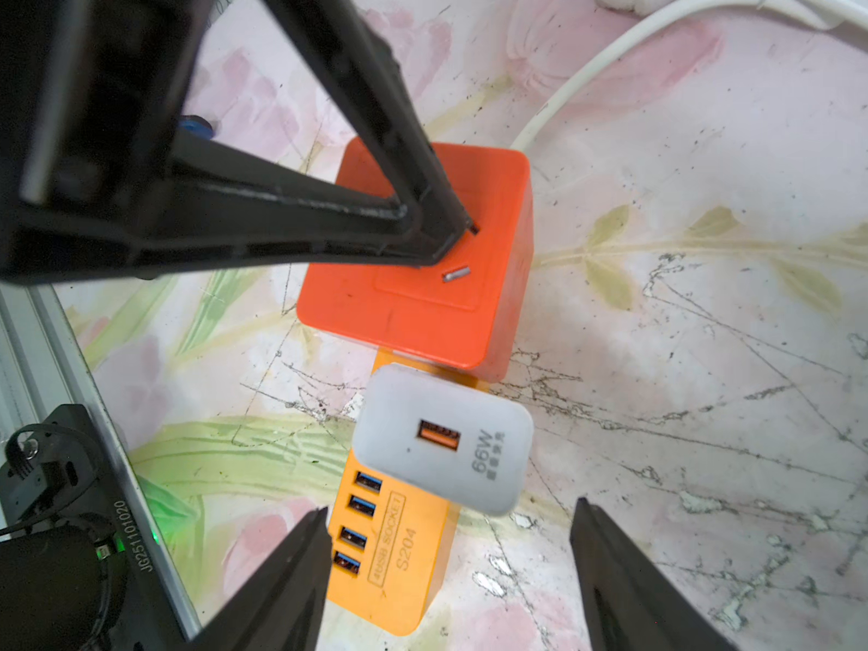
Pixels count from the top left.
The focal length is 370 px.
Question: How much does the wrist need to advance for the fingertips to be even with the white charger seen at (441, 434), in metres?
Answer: Looks like 0.029 metres.

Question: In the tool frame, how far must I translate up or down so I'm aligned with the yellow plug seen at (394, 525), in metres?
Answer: Go 0.050 metres down.

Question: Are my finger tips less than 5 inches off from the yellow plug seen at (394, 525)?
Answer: Yes.

